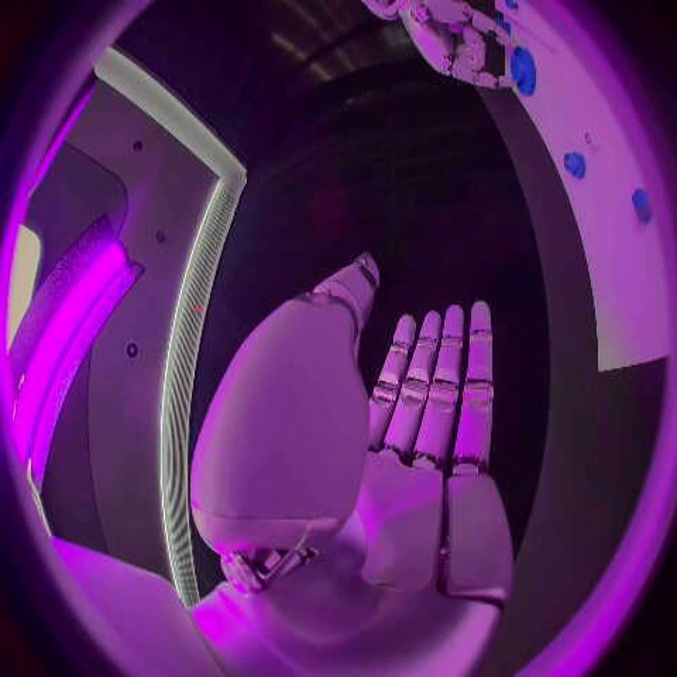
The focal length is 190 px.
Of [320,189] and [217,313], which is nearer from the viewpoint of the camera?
[320,189]

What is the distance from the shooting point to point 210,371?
1.06 m

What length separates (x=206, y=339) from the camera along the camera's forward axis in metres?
1.16

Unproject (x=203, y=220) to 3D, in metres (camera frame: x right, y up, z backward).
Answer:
(-1.054, 0.741, -1.152)

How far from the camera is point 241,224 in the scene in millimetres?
1204

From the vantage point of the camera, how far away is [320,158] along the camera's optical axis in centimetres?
91.4

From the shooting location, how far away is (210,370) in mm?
1060

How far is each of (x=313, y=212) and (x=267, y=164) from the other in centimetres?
89.1

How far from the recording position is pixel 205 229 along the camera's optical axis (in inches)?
45.50

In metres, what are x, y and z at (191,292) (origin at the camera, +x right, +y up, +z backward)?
(-1.082, 0.277, -1.129)

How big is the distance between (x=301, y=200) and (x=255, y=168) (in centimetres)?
93.4

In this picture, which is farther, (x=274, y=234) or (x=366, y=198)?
(x=274, y=234)

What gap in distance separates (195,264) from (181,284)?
6.17 inches

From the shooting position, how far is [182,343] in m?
1.10

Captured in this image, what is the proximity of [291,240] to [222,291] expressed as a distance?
0.64m

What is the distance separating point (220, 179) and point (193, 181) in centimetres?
24.2

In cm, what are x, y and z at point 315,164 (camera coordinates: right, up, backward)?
(-14.3, 81.5, -92.7)

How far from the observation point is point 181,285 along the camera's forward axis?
42.39 inches

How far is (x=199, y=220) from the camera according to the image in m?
1.12

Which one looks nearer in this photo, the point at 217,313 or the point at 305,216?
the point at 305,216

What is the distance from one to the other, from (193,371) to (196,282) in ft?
1.73
